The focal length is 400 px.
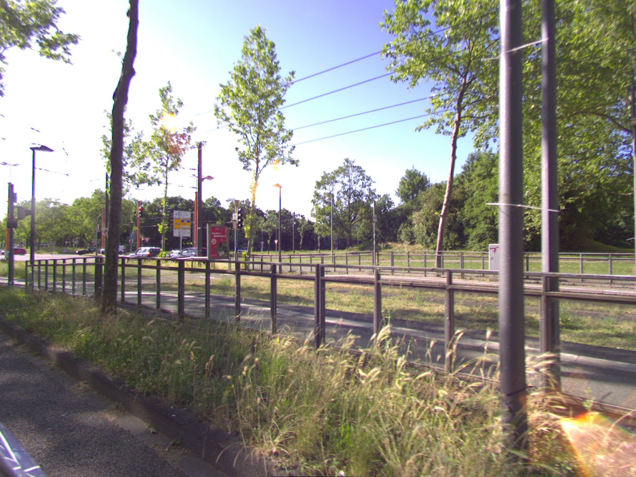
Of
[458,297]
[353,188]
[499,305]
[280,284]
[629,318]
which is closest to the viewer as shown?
[629,318]

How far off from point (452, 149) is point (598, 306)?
24.7ft

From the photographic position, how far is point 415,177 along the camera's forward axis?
6152 cm

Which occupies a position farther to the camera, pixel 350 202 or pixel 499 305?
pixel 350 202

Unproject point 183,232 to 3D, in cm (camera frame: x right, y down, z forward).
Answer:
(-1758, -78, 5139)

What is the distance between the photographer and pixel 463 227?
127ft

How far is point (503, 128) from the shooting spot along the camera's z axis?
2265mm

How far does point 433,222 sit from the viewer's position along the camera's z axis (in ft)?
132

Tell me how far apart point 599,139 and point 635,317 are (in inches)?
874

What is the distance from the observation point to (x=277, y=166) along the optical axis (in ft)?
83.3

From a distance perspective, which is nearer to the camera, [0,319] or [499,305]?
[0,319]

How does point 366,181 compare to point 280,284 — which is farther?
point 366,181

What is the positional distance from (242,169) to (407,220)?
83.2ft

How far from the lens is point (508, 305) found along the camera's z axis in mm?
9918

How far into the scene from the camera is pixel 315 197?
51.0 metres

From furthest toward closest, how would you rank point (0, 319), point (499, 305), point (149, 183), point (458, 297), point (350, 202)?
point (350, 202)
point (149, 183)
point (458, 297)
point (499, 305)
point (0, 319)

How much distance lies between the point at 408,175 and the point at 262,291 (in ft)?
171

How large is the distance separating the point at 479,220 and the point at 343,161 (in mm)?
20142

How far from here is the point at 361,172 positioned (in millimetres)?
51872

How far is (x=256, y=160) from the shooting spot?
23.4 meters

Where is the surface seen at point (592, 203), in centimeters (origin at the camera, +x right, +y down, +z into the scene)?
(2365, -291, 3436)

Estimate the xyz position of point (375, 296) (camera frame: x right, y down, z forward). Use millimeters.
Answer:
(1555, 1519, 10744)

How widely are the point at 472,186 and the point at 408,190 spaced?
14608mm
